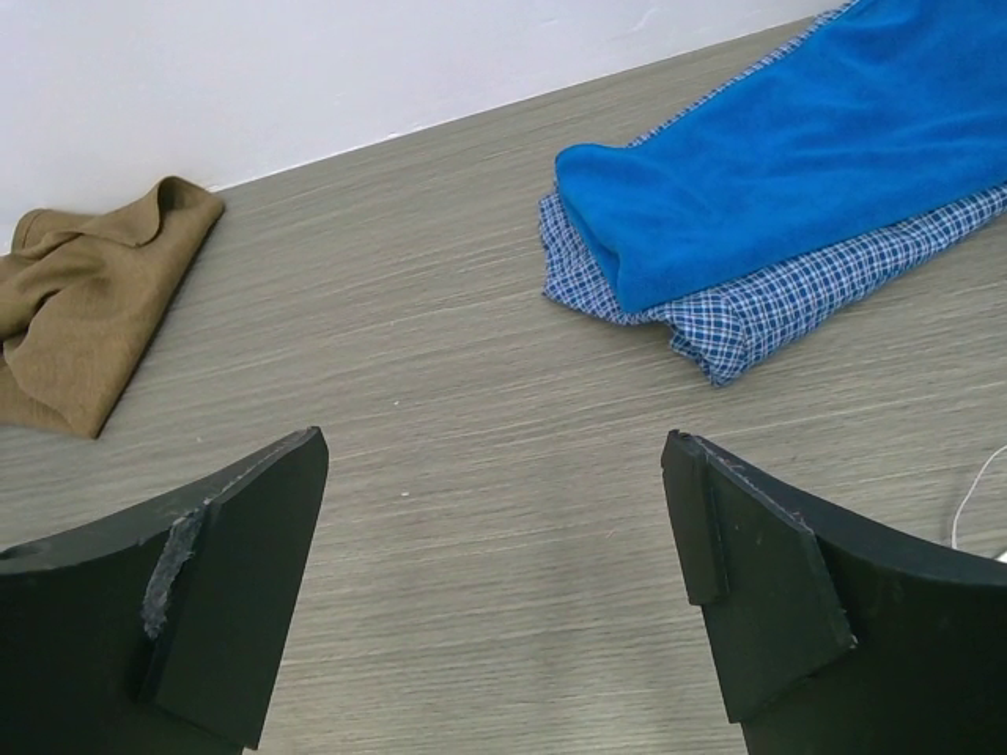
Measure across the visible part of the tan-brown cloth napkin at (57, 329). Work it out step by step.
True size ≈ 21.0 cm
Edges: (7, 422), (127, 204)
Size in the image = √((127 − 7)² + (422 − 204)²) = 249 px
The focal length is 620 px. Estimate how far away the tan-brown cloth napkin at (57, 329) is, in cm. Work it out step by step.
Distance = focal length × true size ÷ size in the image = 620 × 21.0 ÷ 249 = 52.3 cm
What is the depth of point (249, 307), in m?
0.490
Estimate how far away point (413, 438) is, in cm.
38.8
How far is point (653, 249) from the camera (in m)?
0.327
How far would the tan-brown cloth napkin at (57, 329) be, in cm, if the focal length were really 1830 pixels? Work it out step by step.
Distance = focal length × true size ÷ size in the image = 1830 × 21.0 ÷ 249 = 154.3 cm
